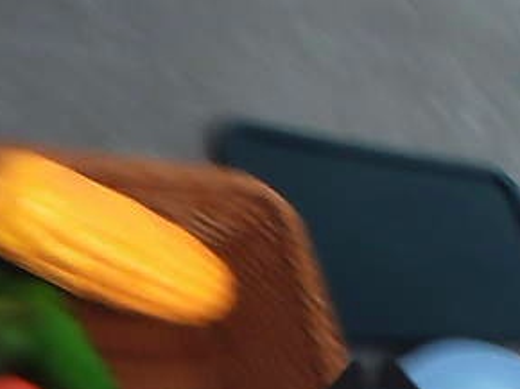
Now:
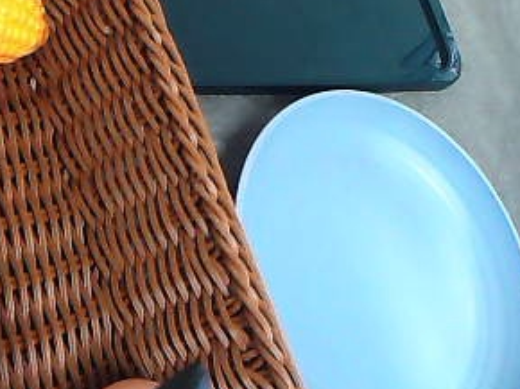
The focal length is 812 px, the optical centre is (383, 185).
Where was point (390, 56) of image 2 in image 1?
[511, 319]
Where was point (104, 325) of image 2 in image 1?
out of view
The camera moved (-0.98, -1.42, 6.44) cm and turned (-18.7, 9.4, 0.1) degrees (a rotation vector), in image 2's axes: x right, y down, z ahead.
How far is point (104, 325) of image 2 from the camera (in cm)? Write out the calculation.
In image 1: out of view, so can't triangulate
Depth by eye ≈ 31.6 cm
